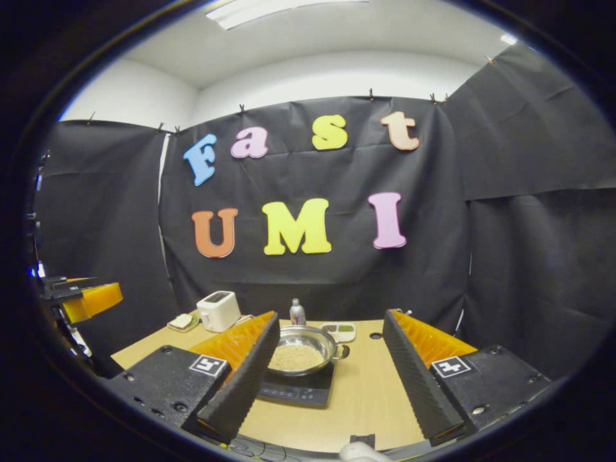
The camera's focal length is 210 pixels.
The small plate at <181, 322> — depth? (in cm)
The depth is 78.1cm.
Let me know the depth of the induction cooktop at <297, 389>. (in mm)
Approximately 381mm.
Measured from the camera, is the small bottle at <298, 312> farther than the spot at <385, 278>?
Nope.
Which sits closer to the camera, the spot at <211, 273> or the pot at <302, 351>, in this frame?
The pot at <302, 351> is nearer the lens.
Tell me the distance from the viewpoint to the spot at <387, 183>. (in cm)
The depth is 97.6cm.
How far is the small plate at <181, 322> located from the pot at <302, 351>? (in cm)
That's roughly 64.7cm.
